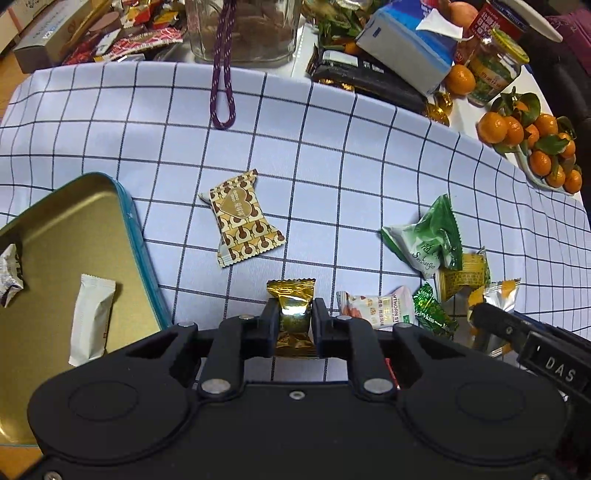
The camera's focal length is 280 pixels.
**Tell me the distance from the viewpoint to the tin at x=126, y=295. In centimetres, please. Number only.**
19.2

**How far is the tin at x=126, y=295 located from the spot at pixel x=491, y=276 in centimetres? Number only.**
35.5

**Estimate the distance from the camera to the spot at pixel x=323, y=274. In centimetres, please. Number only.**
22.1

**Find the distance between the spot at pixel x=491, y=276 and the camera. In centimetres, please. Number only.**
24.5

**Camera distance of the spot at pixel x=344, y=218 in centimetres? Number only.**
23.6

